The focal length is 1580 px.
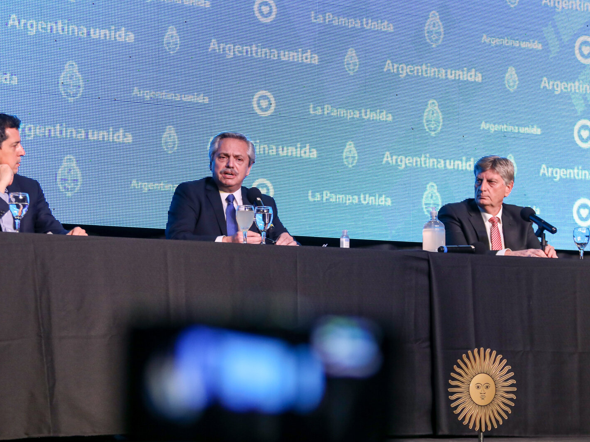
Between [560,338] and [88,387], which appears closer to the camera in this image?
[88,387]

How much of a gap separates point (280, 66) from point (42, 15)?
5.19ft

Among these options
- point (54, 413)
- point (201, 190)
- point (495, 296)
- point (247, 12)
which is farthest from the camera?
point (247, 12)

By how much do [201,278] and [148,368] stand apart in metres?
0.37

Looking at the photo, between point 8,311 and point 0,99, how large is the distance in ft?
11.3

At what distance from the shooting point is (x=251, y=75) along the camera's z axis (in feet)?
28.3

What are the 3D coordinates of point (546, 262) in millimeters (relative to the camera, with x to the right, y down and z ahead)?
(898, 149, 5612)

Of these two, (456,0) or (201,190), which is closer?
(201,190)

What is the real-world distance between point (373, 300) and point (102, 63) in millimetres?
3309

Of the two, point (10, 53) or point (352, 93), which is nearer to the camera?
point (10, 53)

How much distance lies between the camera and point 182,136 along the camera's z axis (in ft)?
27.2

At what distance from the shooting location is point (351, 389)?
484cm

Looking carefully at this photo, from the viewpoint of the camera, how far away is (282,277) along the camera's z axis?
15.9 feet

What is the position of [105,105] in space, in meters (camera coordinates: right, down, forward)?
(-0.95, -0.58, 7.97)

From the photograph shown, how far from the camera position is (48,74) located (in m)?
7.72

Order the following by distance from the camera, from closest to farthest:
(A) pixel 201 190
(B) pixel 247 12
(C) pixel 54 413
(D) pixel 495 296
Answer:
(C) pixel 54 413 < (D) pixel 495 296 < (A) pixel 201 190 < (B) pixel 247 12

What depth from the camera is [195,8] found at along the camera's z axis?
8.35 m

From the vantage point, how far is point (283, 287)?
4.84m

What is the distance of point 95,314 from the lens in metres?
4.41

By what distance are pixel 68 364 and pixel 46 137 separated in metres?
3.55

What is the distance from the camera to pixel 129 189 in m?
8.07

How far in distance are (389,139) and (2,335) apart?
5.24 metres

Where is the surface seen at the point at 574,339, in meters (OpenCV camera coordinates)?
(1.00, 0.42, 5.60)
